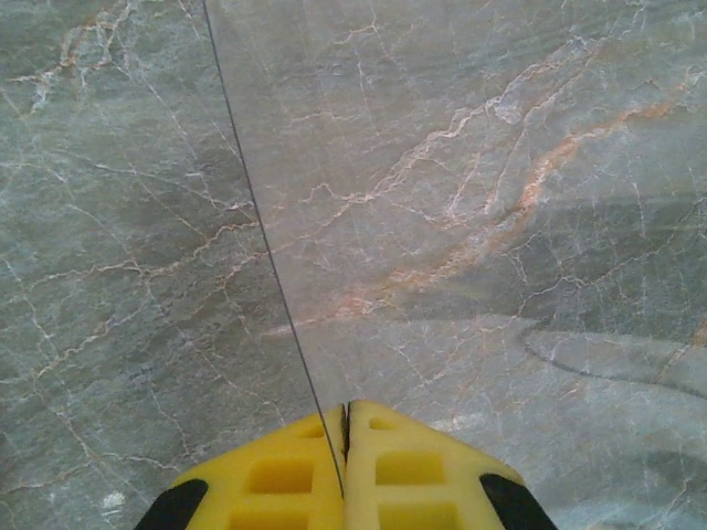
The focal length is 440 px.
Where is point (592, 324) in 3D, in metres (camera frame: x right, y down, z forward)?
(0.094, 0.022, 0.165)

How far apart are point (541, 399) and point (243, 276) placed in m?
0.12

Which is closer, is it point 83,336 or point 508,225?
point 83,336

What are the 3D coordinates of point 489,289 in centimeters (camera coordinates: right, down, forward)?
(4.8, 0.8, 14.8)

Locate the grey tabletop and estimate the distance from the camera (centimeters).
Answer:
(111, 276), 11.2 centimeters

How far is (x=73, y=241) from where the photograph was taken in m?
0.11

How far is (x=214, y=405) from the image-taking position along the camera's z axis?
0.412 feet

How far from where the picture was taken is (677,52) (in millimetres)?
156

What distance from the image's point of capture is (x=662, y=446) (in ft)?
0.62

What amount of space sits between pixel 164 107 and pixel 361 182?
56 mm

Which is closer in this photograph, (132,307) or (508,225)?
(132,307)

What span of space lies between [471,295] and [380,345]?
1.39 inches

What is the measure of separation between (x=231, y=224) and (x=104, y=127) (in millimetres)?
38

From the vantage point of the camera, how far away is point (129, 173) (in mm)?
109

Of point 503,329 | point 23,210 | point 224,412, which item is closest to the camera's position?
point 23,210

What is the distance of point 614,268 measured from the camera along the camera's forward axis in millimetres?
164

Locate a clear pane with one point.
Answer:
(497, 221)

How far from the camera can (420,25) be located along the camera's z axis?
125 millimetres

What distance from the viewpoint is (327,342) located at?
0.437 feet
